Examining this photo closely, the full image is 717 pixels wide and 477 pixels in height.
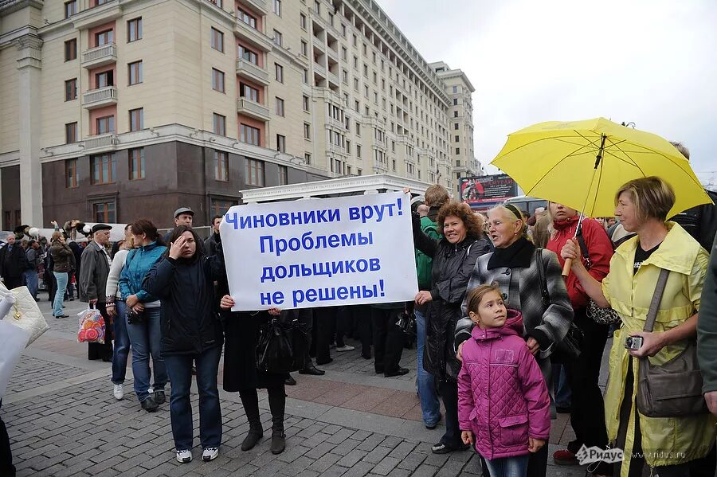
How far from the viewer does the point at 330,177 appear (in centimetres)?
4497

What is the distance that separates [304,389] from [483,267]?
10.4 feet

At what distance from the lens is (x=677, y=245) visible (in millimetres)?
2328

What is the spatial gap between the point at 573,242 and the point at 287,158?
35.8m

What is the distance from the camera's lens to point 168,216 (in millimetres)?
27531

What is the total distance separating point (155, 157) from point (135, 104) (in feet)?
13.3

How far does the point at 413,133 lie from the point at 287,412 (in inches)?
2754

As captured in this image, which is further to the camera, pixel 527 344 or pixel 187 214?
pixel 187 214

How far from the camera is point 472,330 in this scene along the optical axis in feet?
9.30

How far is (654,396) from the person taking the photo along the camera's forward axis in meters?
2.26

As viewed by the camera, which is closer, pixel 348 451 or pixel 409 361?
pixel 348 451

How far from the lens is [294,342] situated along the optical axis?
3.87 meters

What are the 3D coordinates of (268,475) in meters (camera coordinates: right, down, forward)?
(-0.69, 1.83, 3.38)

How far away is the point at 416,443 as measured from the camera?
381 centimetres

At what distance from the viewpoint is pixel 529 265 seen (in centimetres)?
291

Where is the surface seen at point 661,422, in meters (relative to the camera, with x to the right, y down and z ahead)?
(1.58, 0.96, 2.30)

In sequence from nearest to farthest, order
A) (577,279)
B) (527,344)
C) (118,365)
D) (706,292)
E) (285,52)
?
1. (706,292)
2. (527,344)
3. (577,279)
4. (118,365)
5. (285,52)

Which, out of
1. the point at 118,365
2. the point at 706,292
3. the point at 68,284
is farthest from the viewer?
the point at 68,284

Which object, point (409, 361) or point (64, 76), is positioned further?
point (64, 76)

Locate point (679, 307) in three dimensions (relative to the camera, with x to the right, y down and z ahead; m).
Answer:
(1.67, 0.36, 2.29)

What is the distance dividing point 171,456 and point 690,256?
13.4 feet

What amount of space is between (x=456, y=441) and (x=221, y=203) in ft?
96.7

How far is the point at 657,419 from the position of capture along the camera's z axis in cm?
231
